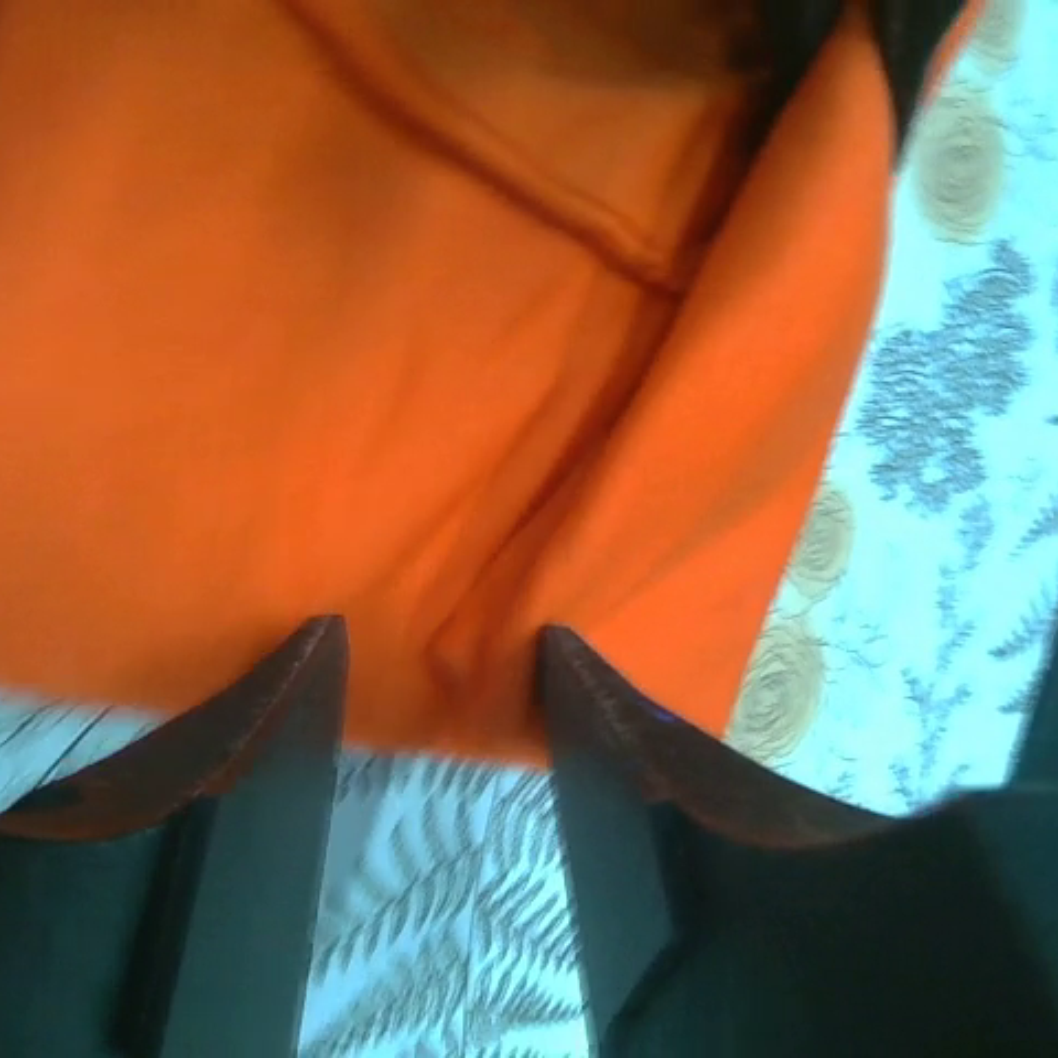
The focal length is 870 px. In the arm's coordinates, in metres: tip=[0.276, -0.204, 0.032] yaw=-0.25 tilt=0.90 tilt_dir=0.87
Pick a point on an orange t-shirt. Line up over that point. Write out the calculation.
Orange t-shirt: pixel (413, 318)
Going straight down, the gripper lands at: (410, 629)
Gap right in the image ≈ -0.001 m
Gap up in the image ≈ 0.057 m
Image right, in the arm's axes = (cos(yaw), sin(yaw)) = (cos(-0.25), sin(-0.25)) = (0.969, -0.247)
Image up, in the arm's axes = (-sin(yaw), cos(yaw)) = (0.247, 0.969)
Move = gap right × image right + gap up × image up = -0.001 × (0.969, -0.247) + 0.057 × (0.247, 0.969) = (0.013, 0.055) m
New position = tip + move = (0.276, -0.204) + (0.013, 0.055) = (0.289, -0.149) m
Length of the move = √(0.013² + 0.055²) = 0.057 m
Lined up already (within 0.02 m)? 0.057 ≥ 0.02, so no
